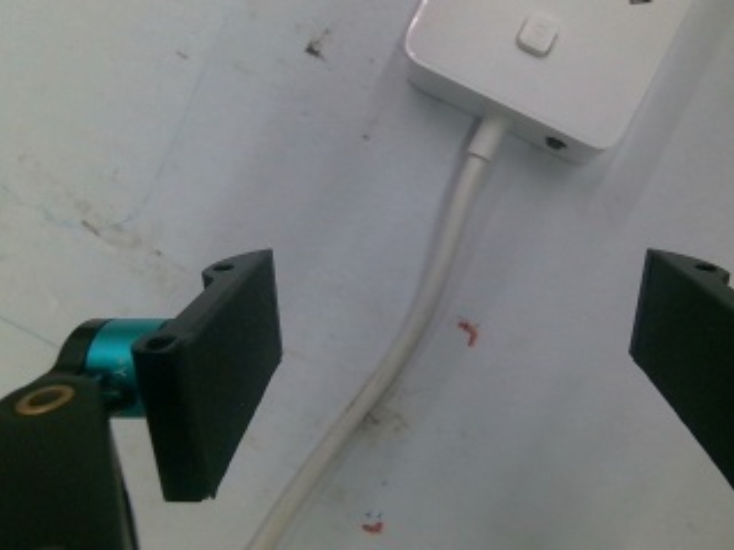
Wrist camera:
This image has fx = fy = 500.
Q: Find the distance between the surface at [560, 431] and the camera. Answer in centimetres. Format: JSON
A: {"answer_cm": 20.5}
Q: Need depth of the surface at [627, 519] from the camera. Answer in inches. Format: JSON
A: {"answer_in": 8.0}
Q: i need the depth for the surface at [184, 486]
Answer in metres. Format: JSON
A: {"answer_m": 0.078}
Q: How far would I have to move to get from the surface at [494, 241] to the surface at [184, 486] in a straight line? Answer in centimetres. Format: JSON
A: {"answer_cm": 15.9}
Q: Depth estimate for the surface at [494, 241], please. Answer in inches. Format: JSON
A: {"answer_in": 8.1}
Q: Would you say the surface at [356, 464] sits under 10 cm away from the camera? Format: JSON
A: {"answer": false}
